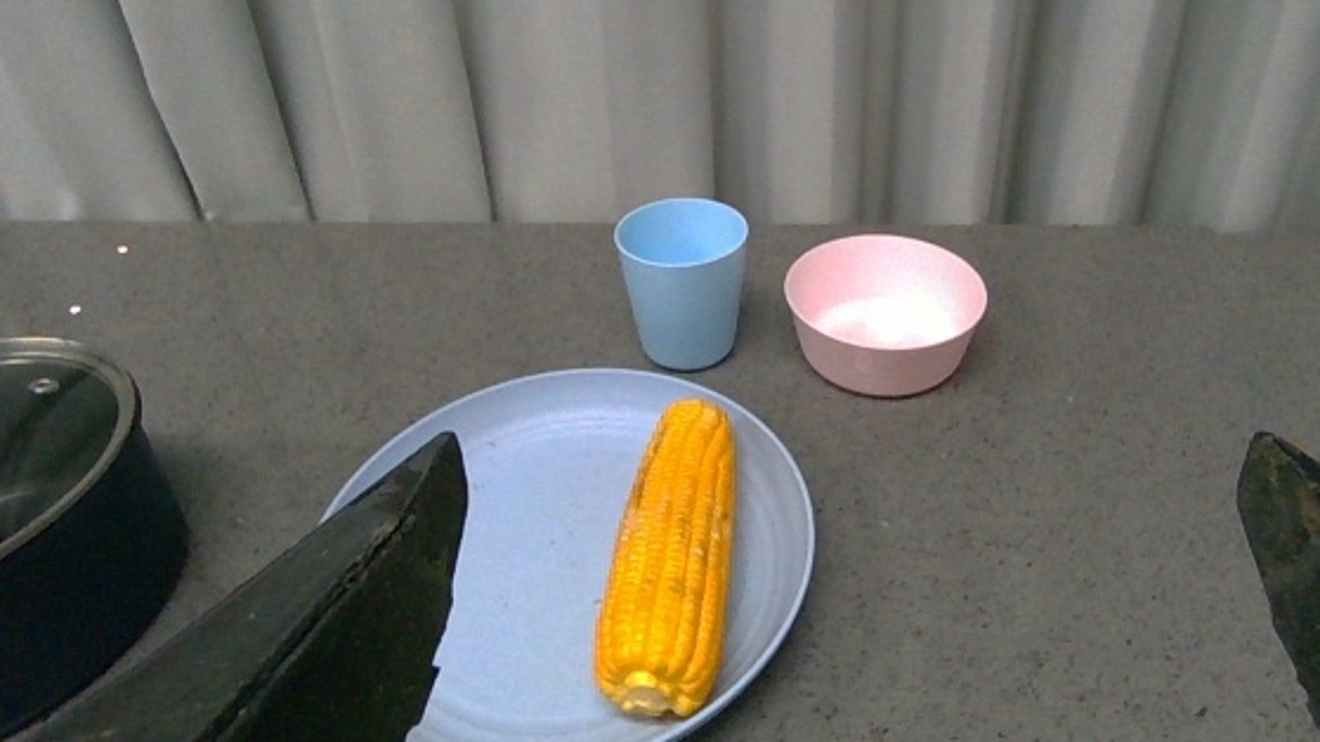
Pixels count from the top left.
How wide do my fingers need to spread to hold the pink bowl? Round it. Tell me briefly.
Looks like 0.11 m.
Given the wide light-blue plate and the pink bowl, return the one farther from the camera. Tell me briefly.
Looks like the pink bowl.
